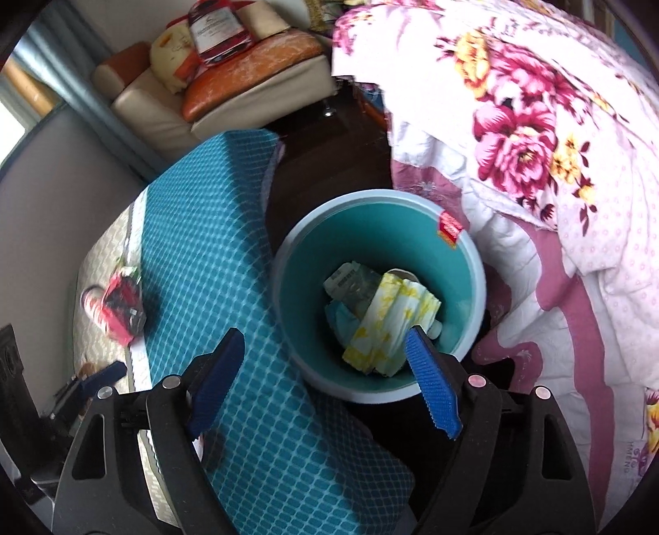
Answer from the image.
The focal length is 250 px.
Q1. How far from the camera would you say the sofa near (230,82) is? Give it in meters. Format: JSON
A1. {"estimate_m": 0.760}

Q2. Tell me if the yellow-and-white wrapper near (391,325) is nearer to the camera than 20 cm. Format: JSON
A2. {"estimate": false}

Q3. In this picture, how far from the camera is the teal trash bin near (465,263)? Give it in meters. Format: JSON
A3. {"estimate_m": 0.242}

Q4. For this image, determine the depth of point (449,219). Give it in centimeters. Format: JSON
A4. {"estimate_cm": 24.9}

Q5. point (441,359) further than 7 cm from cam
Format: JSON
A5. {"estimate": true}

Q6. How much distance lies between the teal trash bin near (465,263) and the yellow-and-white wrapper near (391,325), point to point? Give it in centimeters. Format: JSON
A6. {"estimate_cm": 12.8}

